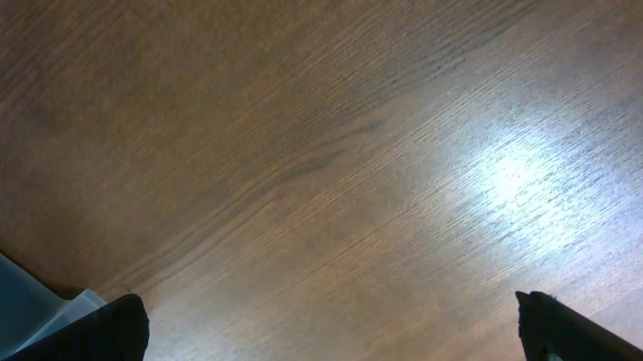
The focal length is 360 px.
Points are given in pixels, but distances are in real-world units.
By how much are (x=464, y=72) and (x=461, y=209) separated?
11.2cm

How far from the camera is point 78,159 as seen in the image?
10.90 inches

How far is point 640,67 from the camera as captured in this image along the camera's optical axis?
27.3 cm

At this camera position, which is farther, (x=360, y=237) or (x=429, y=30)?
(x=360, y=237)

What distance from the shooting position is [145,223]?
29.7 centimetres

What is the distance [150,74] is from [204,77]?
0.125ft

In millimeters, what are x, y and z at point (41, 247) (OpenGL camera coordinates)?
(-236, -56, -300)

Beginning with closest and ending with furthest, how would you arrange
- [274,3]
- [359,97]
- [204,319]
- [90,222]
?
1. [274,3]
2. [359,97]
3. [90,222]
4. [204,319]

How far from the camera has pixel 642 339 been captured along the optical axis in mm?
364

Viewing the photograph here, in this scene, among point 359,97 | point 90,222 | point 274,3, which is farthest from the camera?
point 90,222

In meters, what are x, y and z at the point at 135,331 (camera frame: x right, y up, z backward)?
(-0.047, -0.038, -0.089)

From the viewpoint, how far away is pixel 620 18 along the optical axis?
0.261 m

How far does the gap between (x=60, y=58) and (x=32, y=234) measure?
15.0cm

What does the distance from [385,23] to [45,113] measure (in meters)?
0.258

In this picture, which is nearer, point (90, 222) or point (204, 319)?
point (90, 222)

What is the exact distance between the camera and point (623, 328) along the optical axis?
358 millimetres

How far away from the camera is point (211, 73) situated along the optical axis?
0.261m

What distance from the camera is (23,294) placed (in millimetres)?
310

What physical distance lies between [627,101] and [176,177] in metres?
0.360

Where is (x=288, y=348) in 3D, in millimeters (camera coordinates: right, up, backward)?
(-32, -163, -347)

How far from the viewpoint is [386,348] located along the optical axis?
1.157ft

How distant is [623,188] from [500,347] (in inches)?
7.36

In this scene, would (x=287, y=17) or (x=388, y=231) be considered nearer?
(x=287, y=17)
